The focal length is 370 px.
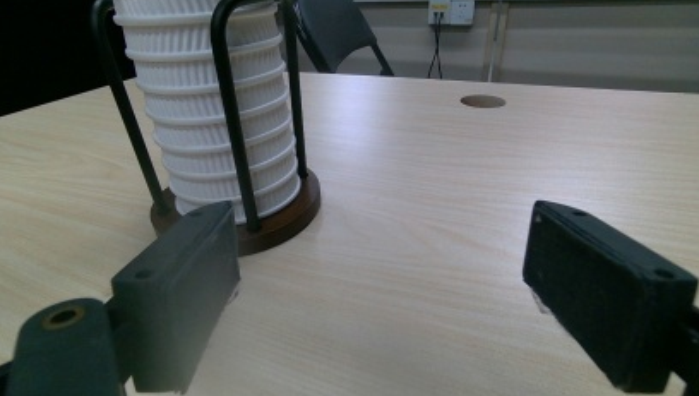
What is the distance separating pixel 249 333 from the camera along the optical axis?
0.532 ft

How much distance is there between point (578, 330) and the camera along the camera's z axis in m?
0.080

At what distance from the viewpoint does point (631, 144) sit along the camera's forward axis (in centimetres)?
30.5

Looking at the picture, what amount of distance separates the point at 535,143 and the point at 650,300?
0.934 feet

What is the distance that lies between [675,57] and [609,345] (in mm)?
1714

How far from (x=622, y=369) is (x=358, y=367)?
0.097m

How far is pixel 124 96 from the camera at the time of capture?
0.627ft

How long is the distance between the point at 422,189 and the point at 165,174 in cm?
20.4

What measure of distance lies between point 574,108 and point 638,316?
0.389 meters

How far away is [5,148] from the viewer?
0.365 meters

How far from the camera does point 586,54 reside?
53.93 inches

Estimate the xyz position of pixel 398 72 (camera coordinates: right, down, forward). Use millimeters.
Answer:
(214, -549, 1629)

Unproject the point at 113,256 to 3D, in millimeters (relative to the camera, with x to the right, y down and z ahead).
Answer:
(-135, 33, 212)

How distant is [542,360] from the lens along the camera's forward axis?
144mm

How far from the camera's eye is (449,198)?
0.815ft

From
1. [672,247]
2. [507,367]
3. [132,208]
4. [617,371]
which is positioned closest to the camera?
[617,371]

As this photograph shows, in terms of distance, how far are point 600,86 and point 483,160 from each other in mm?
1452

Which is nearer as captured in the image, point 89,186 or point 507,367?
point 507,367

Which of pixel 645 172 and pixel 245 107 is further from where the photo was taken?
pixel 645 172

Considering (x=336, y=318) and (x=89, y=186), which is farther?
(x=89, y=186)

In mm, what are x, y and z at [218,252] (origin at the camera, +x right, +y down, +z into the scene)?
(-30, 13, 85)

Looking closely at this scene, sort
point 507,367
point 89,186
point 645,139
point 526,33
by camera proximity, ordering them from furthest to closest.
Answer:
point 526,33
point 645,139
point 89,186
point 507,367

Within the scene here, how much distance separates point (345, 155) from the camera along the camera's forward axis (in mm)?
314
